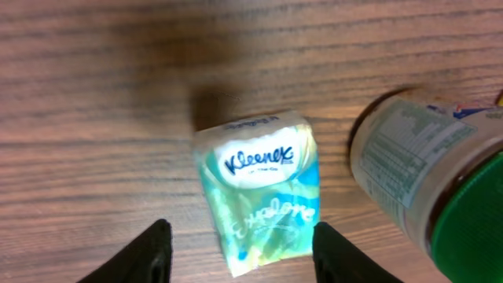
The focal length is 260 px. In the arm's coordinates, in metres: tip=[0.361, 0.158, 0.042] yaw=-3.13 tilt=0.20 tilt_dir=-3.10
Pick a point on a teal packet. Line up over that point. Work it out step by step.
Teal packet: pixel (255, 153)
Spot straight below the gripper: (239, 198)
Error right in the picture ≈ 0.007 m
Error up in the picture ≈ 0.022 m
Picture right, in the arm's axes = (cos(yaw), sin(yaw)) = (cos(-3.13), sin(-3.13)) = (-1.000, -0.012)
Picture up, in the arm's axes = (-sin(yaw), cos(yaw)) = (0.012, -1.000)
Move = error right × picture right + error up × picture up = 0.007 × (-1.000, -0.012) + 0.022 × (0.012, -1.000) = (-0.007, -0.022) m
Goal = tip + move = (0.361, 0.158) + (-0.007, -0.022) = (0.354, 0.136) m
Distance to move = √((-0.007)² + (-0.022)²) = 0.023 m
Lined up before the move (within 0.02 m)? 0.023 ≥ 0.02, so no
